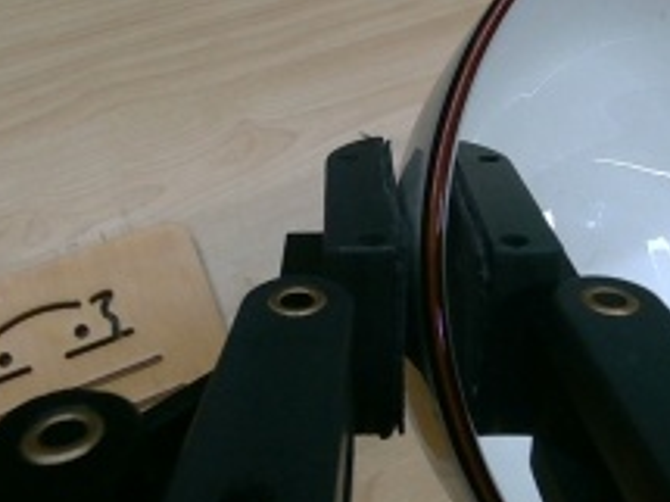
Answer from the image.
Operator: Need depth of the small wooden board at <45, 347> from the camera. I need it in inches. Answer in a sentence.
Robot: The distance between the lens and the small wooden board at <45, 347> is 11.2 inches.
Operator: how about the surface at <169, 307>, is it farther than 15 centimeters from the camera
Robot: yes
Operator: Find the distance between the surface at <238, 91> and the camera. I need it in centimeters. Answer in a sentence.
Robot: The estimated depth of the surface at <238, 91> from the camera is 33.9 centimeters.
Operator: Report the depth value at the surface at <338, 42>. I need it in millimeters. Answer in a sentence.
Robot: Seen from the camera, the surface at <338, 42> lies at a depth of 353 millimeters.
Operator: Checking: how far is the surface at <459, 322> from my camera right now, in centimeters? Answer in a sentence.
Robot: In camera coordinates, the surface at <459, 322> has a depth of 9.2 centimeters.
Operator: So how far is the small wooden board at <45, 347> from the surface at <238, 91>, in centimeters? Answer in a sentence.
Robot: Measured in 3D, the distance from the small wooden board at <45, 347> to the surface at <238, 91> is 14.9 centimeters.
